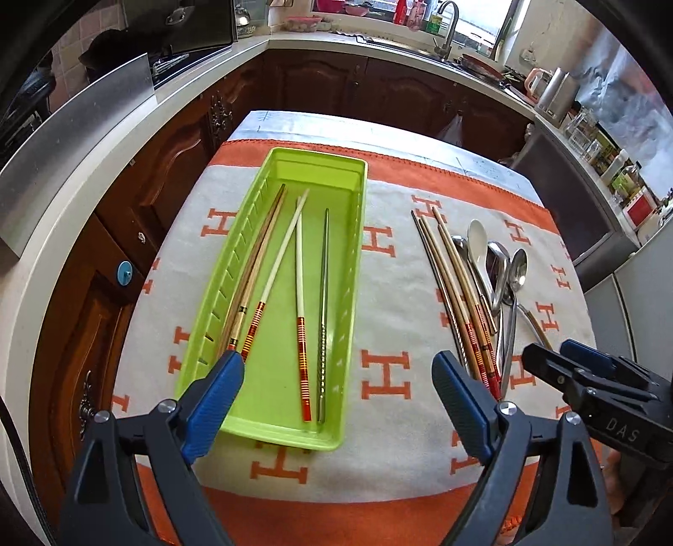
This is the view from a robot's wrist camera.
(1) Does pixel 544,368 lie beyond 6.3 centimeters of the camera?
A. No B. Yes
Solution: B
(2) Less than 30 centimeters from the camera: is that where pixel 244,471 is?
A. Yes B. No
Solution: A
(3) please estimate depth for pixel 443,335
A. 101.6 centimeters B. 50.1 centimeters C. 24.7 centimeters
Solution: C
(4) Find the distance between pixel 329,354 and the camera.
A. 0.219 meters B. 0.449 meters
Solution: A
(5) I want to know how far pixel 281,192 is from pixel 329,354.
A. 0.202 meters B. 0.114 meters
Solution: A
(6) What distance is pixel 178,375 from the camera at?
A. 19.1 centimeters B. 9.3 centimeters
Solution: A
